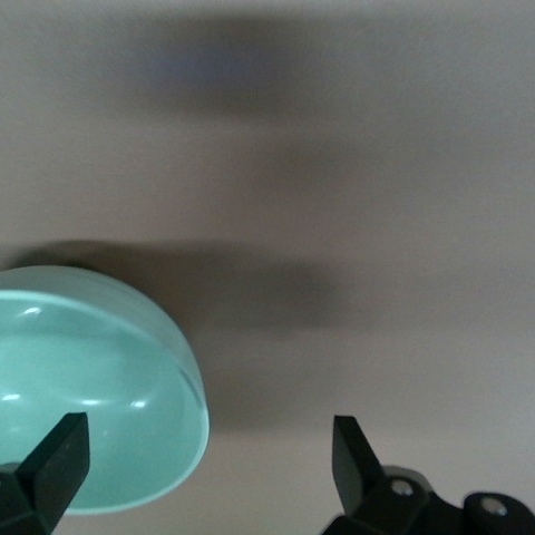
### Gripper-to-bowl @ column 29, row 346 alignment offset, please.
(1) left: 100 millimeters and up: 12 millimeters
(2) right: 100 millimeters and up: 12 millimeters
1

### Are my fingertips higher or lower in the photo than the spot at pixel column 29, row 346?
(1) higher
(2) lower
2

